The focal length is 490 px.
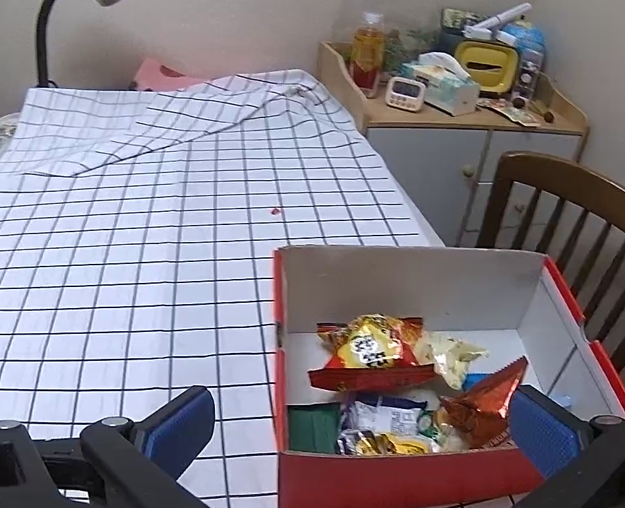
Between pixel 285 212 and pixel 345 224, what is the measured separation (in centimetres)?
8.8

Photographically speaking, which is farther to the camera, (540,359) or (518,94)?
(518,94)

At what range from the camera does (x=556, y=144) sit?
107.1 cm

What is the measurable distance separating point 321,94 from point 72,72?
0.603m

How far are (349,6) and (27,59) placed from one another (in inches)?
30.14

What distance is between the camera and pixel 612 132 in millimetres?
996

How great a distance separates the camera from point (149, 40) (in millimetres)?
1036

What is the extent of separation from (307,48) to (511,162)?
568mm

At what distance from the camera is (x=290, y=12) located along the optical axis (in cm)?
107.9

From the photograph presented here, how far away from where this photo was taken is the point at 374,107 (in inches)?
38.79

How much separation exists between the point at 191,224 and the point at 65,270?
7.26 inches

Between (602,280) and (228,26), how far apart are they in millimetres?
1006

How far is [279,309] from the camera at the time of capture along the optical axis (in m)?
0.396

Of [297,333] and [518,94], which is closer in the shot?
[297,333]

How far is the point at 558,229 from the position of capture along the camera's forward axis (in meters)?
0.992

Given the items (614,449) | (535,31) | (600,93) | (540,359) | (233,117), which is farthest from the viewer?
(535,31)

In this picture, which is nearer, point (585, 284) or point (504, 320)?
point (504, 320)

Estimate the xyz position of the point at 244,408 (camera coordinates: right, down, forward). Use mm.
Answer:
(-64, 141, 438)

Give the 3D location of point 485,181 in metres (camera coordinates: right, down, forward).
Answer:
(0.396, -0.171, 1.085)

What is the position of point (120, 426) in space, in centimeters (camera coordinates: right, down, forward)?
(-4.4, 3.8, 10.0)

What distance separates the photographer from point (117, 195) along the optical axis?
2.322 feet

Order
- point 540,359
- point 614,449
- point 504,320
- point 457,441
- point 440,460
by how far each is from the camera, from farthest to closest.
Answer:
1. point 504,320
2. point 540,359
3. point 457,441
4. point 440,460
5. point 614,449

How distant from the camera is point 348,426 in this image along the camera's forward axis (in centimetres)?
40.2
